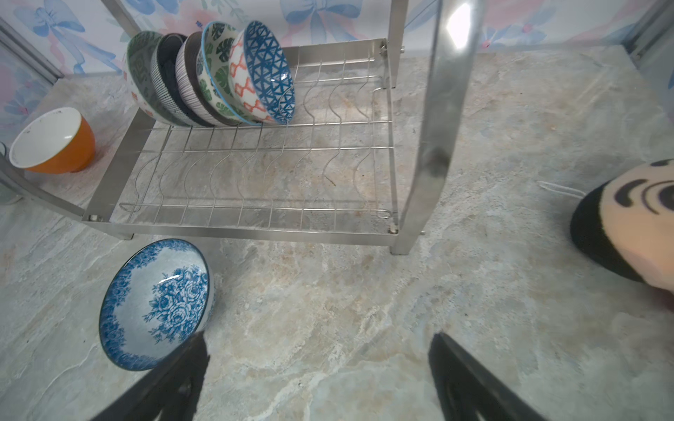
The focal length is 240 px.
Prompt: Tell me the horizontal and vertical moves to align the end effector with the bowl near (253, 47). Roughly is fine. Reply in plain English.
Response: Adjust 79 mm left and 127 mm up.

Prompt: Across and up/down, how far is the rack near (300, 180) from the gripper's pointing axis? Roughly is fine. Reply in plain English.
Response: It's 22 mm left and 30 mm down in the gripper's frame.

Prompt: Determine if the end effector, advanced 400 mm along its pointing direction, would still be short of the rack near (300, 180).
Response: No

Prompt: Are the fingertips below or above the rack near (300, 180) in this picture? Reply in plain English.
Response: In the picture, the fingertips are below the rack near (300, 180).

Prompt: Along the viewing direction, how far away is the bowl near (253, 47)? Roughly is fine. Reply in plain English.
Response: It's about 303 mm away.

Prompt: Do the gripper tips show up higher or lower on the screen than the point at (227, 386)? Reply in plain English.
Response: In the image, the gripper tips appear higher than the point at (227, 386).

